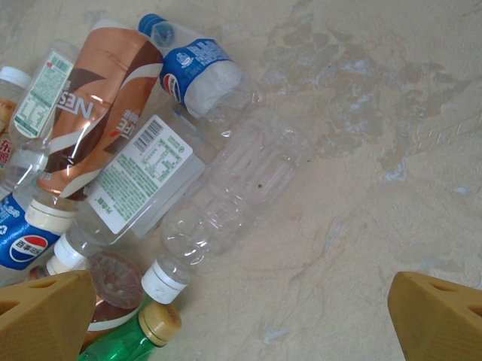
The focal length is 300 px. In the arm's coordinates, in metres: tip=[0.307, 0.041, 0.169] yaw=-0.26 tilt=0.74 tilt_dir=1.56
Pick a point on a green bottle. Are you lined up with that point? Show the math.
Green bottle: pixel (131, 342)
Going straight down, the gripper lands at: (285, 265)
Error right in the image ≈ -0.108 m
Error up in the image ≈ -0.053 m
Image right, in the arm's axes = (cos(yaw), sin(yaw)) = (cos(-0.26), sin(-0.26)) = (0.966, -0.257)
Image up, in the arm's axes = (-sin(yaw), cos(yaw)) = (0.257, 0.966)
Move = error right * image right + error up * image up = -0.108 * (0.966, -0.257) + (-0.053) * (0.257, 0.966) = (-0.118, -0.023) m
Goal = tip + move = (0.307, 0.041) + (-0.118, -0.023) = (0.189, 0.018) m
Distance to move = sqrt((-0.118)^2 + (-0.023)^2) = 0.120 m
Lined up (within 0.02 m)? 0.120 >= 0.02, so no
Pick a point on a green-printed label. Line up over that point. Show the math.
Green-printed label: pixel (35, 108)
Going straight down, the gripper lands at: (285, 265)
Error right in the image ≈ -0.206 m
Error up in the image ≈ 0.132 m
Image right, in the arm's axes = (cos(yaw), sin(yaw)) = (cos(-0.26), sin(-0.26)) = (0.966, -0.257)
Image up, in the arm's axes = (-sin(yaw), cos(yaw)) = (0.257, 0.966)
Move = error right * image right + error up * image up = -0.206 * (0.966, -0.257) + 0.132 * (0.257, 0.966) = (-0.165, 0.180) m
Goal = tip + move = (0.307, 0.041) + (-0.165, 0.180) = (0.142, 0.221) m
Distance to move = sqrt((-0.165)^2 + 0.180^2) = 0.244 m
Already lined up (within 0.02 m)? 0.244 >= 0.02, so no
